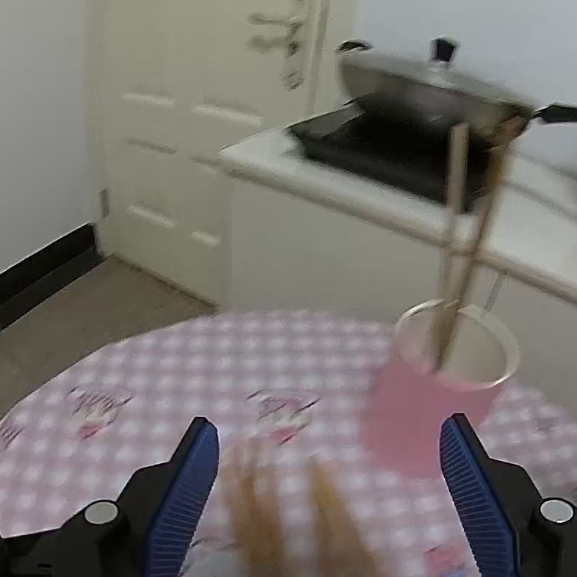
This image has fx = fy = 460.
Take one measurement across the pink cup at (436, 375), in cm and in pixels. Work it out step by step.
Real span: about 13.2 cm
Edge pixels: (378, 462), (481, 309)
Span in the image = sqrt((481 - 378)^2 + (462 - 309)^2) = 184 px
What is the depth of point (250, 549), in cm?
25.4
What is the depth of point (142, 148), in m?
1.307
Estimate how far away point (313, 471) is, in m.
0.309
